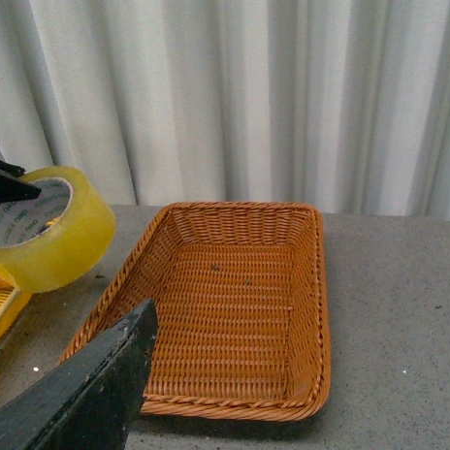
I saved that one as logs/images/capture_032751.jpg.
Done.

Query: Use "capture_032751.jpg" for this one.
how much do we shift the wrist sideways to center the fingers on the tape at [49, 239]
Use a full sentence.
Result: Measured sideways from the fingers, the position of the tape at [49, 239] is 19.5 cm to the left.
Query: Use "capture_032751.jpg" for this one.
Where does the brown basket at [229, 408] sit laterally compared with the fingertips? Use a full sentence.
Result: The lateral move that lines the hand up with the brown basket at [229, 408] is 4.7 cm to the left.
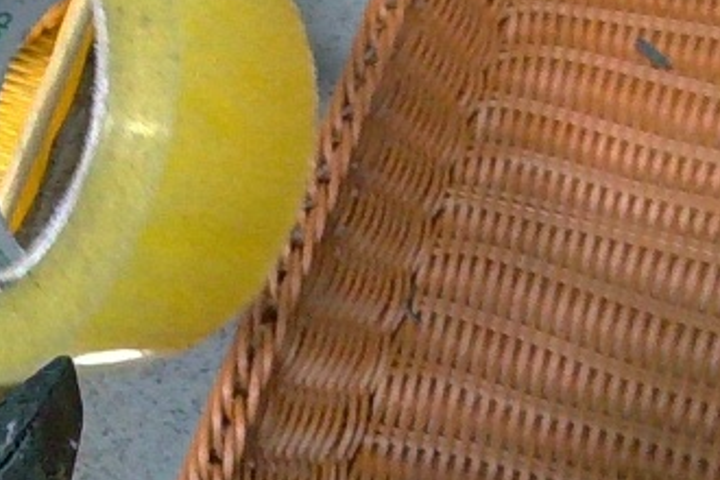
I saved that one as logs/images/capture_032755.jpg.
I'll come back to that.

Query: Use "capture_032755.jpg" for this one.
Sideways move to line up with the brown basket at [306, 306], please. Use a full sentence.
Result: I need to move sideways to line up with the brown basket at [306, 306], and the move is 2.2 cm to the left.
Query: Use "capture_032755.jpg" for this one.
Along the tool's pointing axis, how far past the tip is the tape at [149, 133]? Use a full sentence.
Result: The axial distance from the jaws to the tape at [149, 133] is 5.1 cm.
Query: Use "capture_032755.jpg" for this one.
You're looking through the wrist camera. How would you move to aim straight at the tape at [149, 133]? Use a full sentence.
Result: For a straight-on approach to the tape at [149, 133], shift the end effector 4.0 cm to the left and 0.6 cm up.
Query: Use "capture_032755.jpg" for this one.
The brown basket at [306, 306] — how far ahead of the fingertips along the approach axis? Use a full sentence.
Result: Counting only the direction the gripper points, the brown basket at [306, 306] is ahead of the jaw tips by 14.2 cm.
